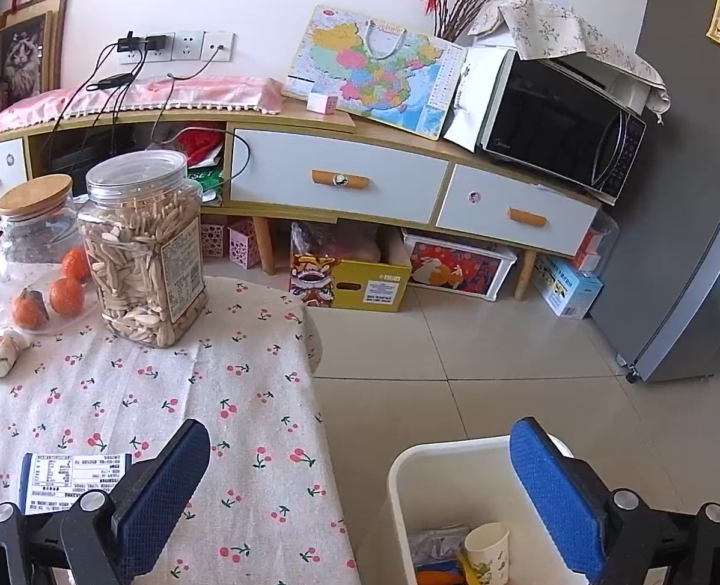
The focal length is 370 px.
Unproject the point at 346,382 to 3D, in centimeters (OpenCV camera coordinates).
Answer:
(-2.7, 17.7, 71.7)

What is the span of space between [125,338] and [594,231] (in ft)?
3.914

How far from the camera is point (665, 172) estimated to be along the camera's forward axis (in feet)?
2.531

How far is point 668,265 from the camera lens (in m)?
0.778

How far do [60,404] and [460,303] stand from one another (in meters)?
0.968

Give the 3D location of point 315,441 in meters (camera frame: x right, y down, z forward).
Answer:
(-0.034, 0.112, 0.263)

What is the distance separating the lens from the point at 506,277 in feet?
3.677

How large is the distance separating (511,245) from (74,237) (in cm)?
96.6

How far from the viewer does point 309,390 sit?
303 millimetres

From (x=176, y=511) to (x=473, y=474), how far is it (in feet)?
1.212

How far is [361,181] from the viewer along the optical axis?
794mm

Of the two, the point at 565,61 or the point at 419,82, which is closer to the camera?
the point at 565,61

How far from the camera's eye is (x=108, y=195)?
0.714 ft

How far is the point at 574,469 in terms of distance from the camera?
72 millimetres

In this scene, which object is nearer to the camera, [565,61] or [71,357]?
[71,357]

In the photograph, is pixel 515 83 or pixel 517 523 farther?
pixel 515 83

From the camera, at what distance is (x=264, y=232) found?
0.878 m

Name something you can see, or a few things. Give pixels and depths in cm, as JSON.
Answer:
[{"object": "white trash bin", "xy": [422, 469], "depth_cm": 33.2}, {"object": "microwave", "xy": [561, 127], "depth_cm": 70.6}, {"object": "paper cup", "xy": [488, 554], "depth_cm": 34.9}]
